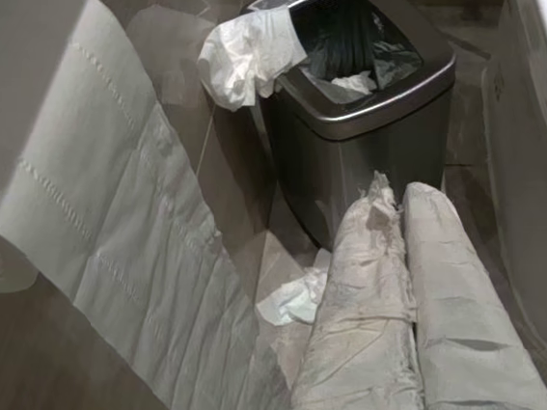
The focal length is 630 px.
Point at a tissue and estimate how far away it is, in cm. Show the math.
Position in the image: (254, 48)
Edge pixels: (200, 78), (298, 40)
Size in pixels = sqrt((298 - 200)**2 + (78 - 40)**2) = 105 px
Real size ~ 10.8 cm
Distance from the camera = focal length * real size / size in pixels = 630 * 10.8 / 105 = 64.8 cm
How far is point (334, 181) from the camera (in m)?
0.721
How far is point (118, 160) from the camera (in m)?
0.256
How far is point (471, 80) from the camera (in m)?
1.082
